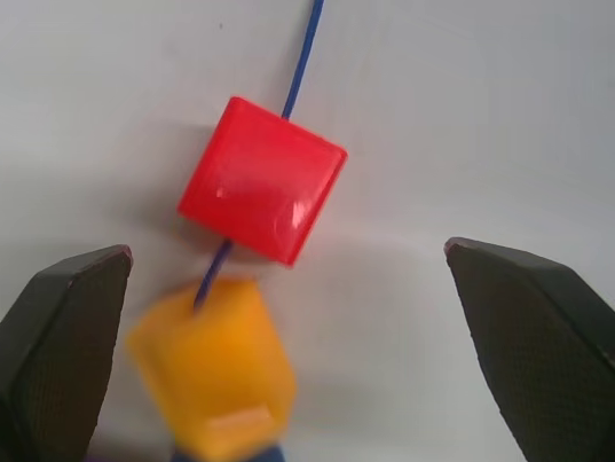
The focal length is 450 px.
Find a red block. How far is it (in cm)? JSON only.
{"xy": [262, 179], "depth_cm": 9.5}
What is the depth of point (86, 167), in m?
0.12
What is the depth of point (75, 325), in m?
0.07
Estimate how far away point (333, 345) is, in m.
0.12
